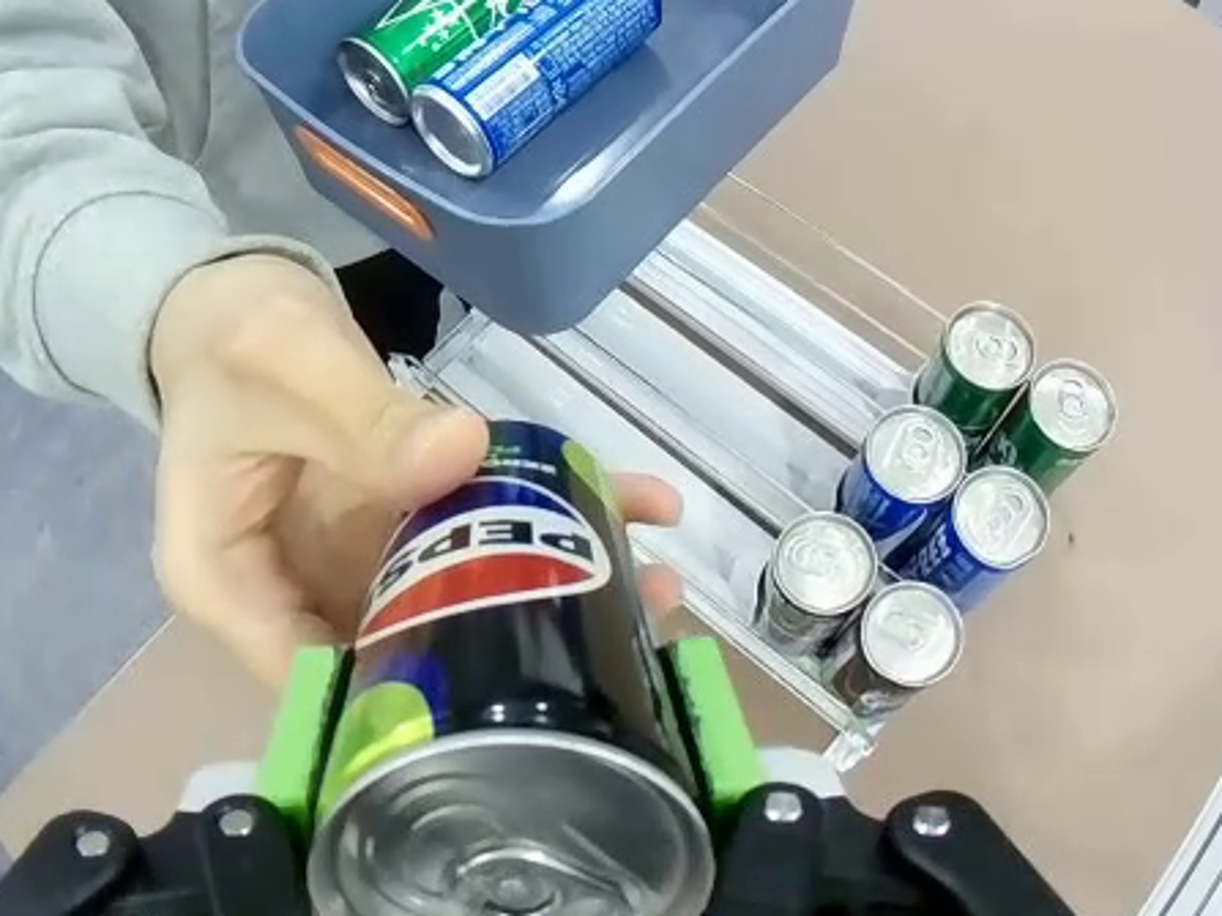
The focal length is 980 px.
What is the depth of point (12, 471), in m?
1.69
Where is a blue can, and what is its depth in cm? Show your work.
Position in the image: (537, 58)
Edge pixels: (509, 20), (574, 101)
Size in pixels = √((574 - 509)² + (101 - 20)²) = 104 px
True size ≈ 4.9 cm
Depth = focal length · true size / size in pixels = 980 · 4.9 / 104 = 46.2 cm
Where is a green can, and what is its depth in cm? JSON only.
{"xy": [446, 9], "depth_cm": 45.0}
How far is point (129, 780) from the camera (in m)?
0.57
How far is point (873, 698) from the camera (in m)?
0.47
